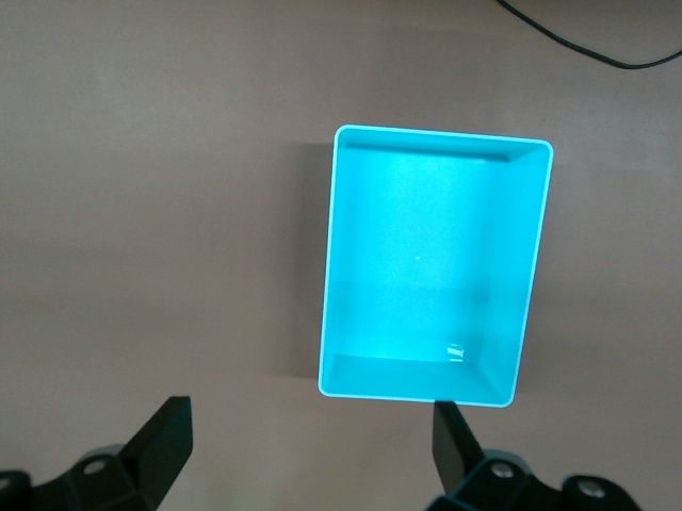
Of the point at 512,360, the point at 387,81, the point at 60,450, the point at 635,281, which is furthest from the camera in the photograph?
the point at 60,450

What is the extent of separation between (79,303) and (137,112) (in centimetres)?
28.5

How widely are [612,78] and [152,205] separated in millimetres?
639

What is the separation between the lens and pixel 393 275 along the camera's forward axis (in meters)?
0.583

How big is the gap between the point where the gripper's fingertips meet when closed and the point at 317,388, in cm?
46.8

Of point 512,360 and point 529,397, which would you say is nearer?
point 512,360

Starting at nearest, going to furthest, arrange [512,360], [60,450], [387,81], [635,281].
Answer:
[512,360] → [387,81] → [635,281] → [60,450]

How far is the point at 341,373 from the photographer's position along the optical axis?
55.3cm

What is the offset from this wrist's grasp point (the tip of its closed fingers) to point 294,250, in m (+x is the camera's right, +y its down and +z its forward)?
(-0.057, -0.069, 0.413)

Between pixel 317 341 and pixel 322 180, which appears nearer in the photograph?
pixel 322 180

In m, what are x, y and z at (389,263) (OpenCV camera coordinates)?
(0.064, 0.009, 0.580)

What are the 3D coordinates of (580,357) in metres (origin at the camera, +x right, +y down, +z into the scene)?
(0.348, 0.147, 0.601)

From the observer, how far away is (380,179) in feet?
1.837

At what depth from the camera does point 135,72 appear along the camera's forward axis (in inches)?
21.12

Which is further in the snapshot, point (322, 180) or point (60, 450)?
point (60, 450)

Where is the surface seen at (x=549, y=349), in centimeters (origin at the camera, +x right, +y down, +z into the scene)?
(30.1, 13.6, 60.0)

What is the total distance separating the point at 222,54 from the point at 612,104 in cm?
51.9

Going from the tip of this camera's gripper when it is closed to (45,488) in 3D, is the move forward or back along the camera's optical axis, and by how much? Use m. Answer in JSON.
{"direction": "back", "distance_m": 0.059}

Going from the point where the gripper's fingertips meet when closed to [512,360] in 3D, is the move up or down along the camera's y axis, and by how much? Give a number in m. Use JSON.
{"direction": "down", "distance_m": 0.067}

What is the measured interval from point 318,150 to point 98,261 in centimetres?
34.7

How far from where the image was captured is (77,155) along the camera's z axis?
1.817 ft

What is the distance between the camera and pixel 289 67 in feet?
1.758

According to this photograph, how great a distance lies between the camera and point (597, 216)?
0.568 meters

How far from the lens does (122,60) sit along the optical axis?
0.534 meters

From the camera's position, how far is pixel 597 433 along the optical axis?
621 millimetres

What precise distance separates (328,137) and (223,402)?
0.416 m

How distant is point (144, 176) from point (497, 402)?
0.545m
